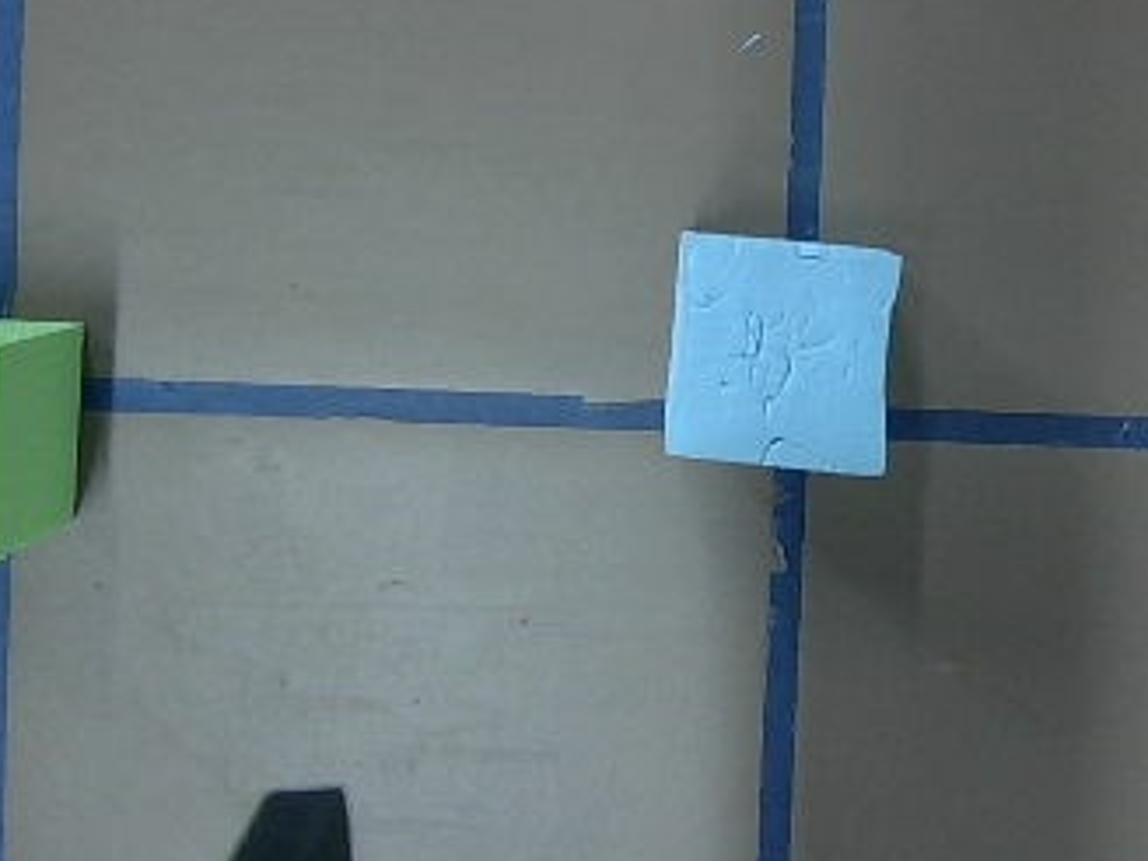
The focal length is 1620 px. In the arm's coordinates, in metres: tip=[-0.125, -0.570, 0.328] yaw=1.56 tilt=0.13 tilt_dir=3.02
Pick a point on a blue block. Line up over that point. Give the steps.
Blue block: at (782, 323)
Spot straight below the gripper: (752, 470)
Offset right in the image: about 0.009 m
Offset up in the image: about 0.039 m
Image right, in the arm's axes = (cos(yaw), sin(yaw)) = (cos(1.56), sin(1.56)) = (0.011, 1.000)
Image up, in the arm's axes = (-sin(yaw), cos(yaw)) = (-1.000, 0.011)
Move = offset right * image right + offset up * image up = 0.009 * (0.011, 1.000) + 0.039 * (-1.000, 0.011) = (-0.039, 0.009) m
Goal = tip + move = (-0.125, -0.570) + (-0.039, 0.009) = (-0.164, -0.561) m
Distance to move = sqrt((-0.039)^2 + 0.009^2) = 0.040 m
Already lined up (within 0.02 m)? 0.040 >= 0.02, so no
